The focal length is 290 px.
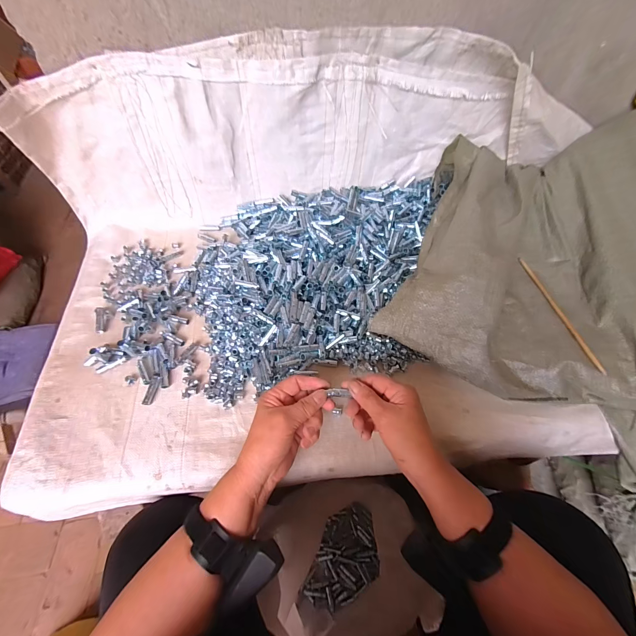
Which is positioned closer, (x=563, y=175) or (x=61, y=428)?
(x=61, y=428)

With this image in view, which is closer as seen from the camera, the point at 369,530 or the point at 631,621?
the point at 631,621

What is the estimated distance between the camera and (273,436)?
0.326 m

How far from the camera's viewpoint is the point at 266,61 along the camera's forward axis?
436 mm

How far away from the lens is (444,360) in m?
0.439

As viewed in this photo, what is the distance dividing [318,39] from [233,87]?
0.479 feet

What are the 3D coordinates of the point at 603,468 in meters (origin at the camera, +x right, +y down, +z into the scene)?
(0.594, 0.315, 0.612)

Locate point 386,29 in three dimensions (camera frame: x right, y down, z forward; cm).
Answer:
(9.9, -41.5, 42.4)

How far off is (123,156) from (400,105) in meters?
0.510

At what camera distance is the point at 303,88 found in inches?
18.50

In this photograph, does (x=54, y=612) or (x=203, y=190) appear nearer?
(x=203, y=190)

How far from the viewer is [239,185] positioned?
0.601 meters

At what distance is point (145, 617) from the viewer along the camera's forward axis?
26.5 centimetres

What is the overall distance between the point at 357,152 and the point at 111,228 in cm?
54.6

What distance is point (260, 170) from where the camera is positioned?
0.583m

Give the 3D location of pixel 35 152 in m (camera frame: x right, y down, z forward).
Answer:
(-0.483, -0.283, 0.499)

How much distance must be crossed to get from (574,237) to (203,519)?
2.259 feet

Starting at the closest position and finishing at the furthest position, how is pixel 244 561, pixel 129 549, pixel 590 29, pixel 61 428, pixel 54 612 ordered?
pixel 244 561 → pixel 129 549 → pixel 61 428 → pixel 590 29 → pixel 54 612

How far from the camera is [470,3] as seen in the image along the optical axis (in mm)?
420

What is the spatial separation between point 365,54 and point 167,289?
51.3 centimetres

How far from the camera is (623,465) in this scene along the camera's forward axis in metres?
0.461

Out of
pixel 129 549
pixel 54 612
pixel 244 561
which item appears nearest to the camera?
pixel 244 561

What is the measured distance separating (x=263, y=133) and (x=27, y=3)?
12.88 inches
